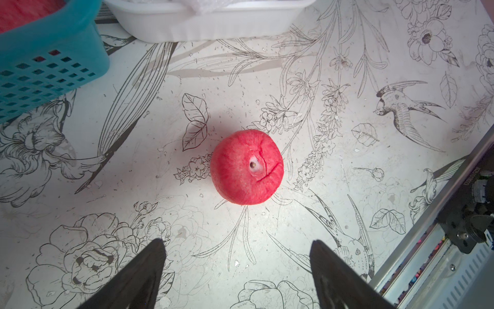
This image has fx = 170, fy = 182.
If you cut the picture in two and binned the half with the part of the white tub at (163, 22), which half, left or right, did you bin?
left
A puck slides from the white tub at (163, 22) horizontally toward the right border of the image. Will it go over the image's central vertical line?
yes
